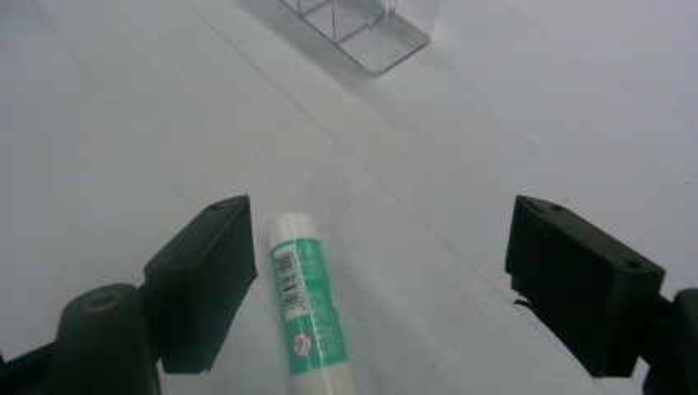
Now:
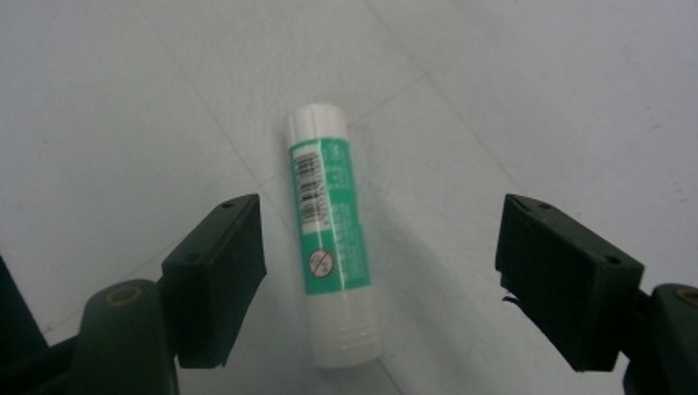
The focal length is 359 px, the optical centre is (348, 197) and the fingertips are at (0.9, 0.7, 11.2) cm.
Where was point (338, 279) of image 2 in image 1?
[318, 357]
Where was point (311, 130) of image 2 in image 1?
[288, 234]
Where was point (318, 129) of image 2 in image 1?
[293, 232]
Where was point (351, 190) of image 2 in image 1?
[324, 279]
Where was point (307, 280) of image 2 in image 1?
[291, 362]
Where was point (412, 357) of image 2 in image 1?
out of view
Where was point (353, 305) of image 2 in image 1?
[332, 380]
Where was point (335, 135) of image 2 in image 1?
[307, 236]
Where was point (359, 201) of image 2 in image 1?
[332, 288]
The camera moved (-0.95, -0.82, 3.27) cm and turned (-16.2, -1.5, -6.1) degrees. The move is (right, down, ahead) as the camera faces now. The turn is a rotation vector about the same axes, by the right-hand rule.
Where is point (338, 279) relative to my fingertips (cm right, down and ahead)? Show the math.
Match in image 1: (318, 357)
Lens distortion: small
Without the rotation = (318, 357) rotated by (16.2, 1.5, 6.1) degrees = (319, 243)
Parallax in y = 243 − 279 = -36 px
Pixels from centre = 243 − 197 = 46 px
Depth = (focal length × move down − pixels from centre × move ahead) ÷ parallax = (359 × (-0.82) − 46 × 3.27) ÷ (-36) = (-294.38 − 150.42) ÷ (-36) = -444.8 ÷ (-36) = 12.4 cm
Right of the camera = (x − centre x) × depth ÷ focal length = (338 − 348) × 12.4 ÷ 359 = -0.3 cm
Down from the camera = (y − centre y) × depth ÷ focal length = (279 − 197) × 12.4 ÷ 359 = 2.8 cm
From the fingertips = (right, down, depth) − fingertips = (-0.3, 2.8, 12.4) − (0.9, 0.7, 11.2) = (-1.2, 2.1, 1.2) cm
Would closing now pinch that exact spot? no
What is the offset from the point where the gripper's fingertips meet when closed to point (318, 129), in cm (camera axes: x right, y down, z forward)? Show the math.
Match in image 1: (293, 232)
Lens distortion: small
Without the rotation = (293, 232) rotated by (16.2, 1.5, 6.1) degrees = (304, 124)
Parallax in x = 304 − 318 = -14 px
Pixels from centre = 304 − 348 = -44 px
Depth = (focal length × move right − pixels from centre × move ahead) ÷ parallax = (359 × (-0.95) − (-44) × 3.27) ÷ (-14) = (-341.05 − (-143.88)) ÷ (-14) = -197.17 ÷ (-14) = 14.1 cm
Right of the camera = (x − centre x) × depth ÷ focal length = (318 − 348) × 14.1 ÷ 359 = -1.2 cm
Down from the camera = (y − centre y) × depth ÷ focal length = (129 − 197) × 14.1 ÷ 359 = -2.7 cm
From the fingertips = (right, down, depth) − fingertips = (-1.2, -2.7, 14.1) − (0.9, 0.7, 11.2) = (-2.1, -3.4, 2.9) cm
Would closing now pinch that exact spot? no
